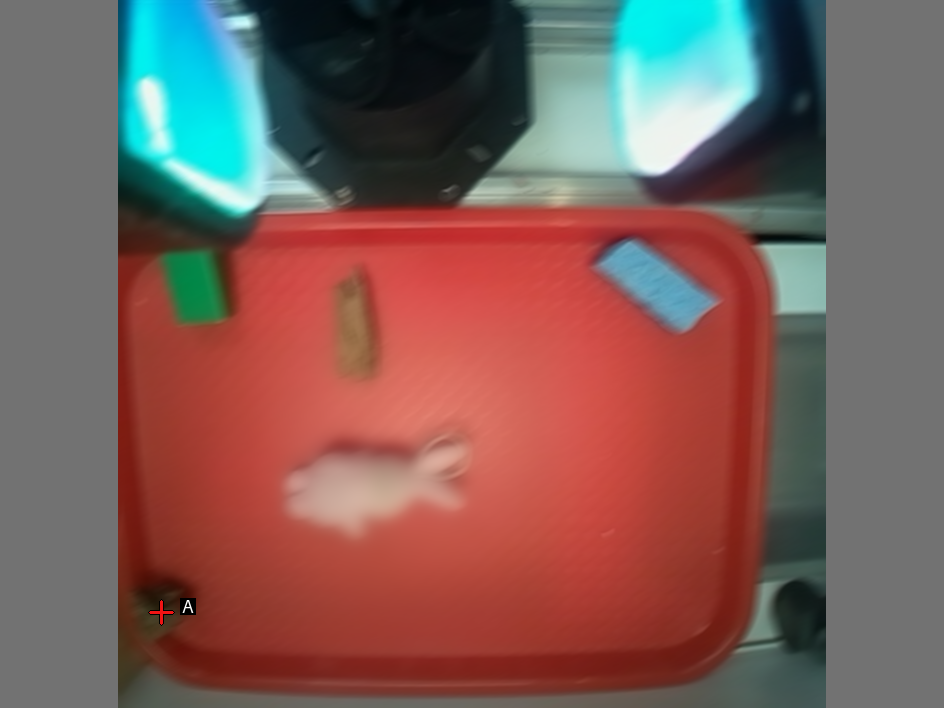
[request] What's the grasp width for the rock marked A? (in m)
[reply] 0.030
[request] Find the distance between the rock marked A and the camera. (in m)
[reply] 0.289
